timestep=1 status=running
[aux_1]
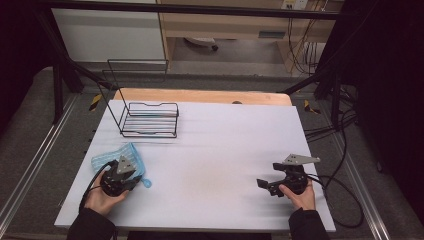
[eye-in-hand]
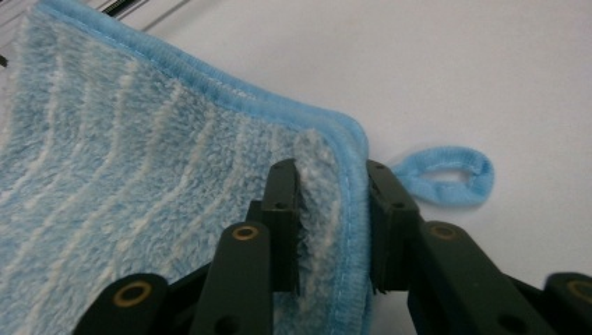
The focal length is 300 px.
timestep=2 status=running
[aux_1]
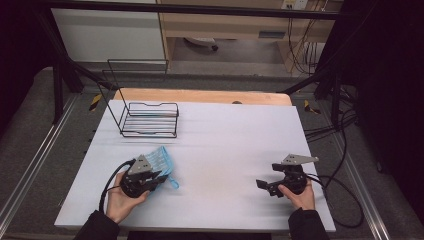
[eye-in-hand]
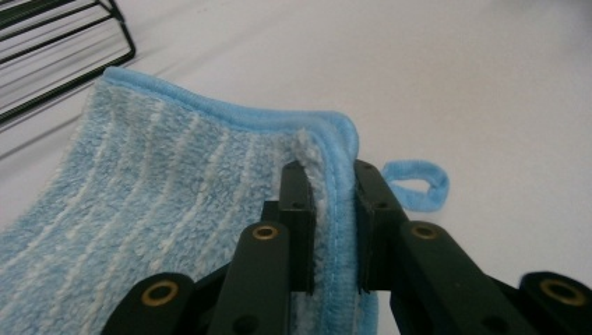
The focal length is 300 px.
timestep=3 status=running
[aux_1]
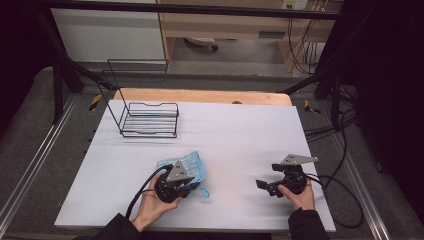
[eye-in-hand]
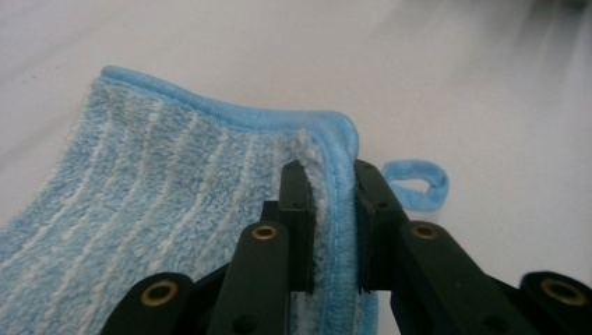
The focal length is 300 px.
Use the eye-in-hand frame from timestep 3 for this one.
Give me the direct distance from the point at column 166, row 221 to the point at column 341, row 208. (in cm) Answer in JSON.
{"value_cm": 8.0}
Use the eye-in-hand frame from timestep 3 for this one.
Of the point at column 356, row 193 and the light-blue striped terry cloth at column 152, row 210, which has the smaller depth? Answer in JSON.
{"value": "point at column 356, row 193"}
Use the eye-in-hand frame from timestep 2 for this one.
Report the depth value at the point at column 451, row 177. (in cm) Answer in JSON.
{"value_cm": 17.0}
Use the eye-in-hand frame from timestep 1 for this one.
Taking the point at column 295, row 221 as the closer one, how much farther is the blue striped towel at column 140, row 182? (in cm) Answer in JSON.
{"value_cm": 4.4}
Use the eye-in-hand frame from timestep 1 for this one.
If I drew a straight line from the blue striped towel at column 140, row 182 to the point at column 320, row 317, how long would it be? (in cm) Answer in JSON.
{"value_cm": 8.6}
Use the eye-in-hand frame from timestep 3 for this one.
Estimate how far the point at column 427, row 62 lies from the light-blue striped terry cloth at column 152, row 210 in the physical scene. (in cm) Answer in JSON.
{"value_cm": 20.1}
